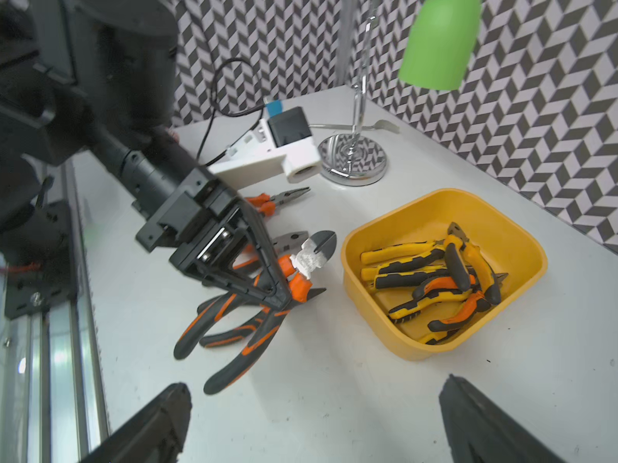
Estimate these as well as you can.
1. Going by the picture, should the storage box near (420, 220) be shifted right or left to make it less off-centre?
left
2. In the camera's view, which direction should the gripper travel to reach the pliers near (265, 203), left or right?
left
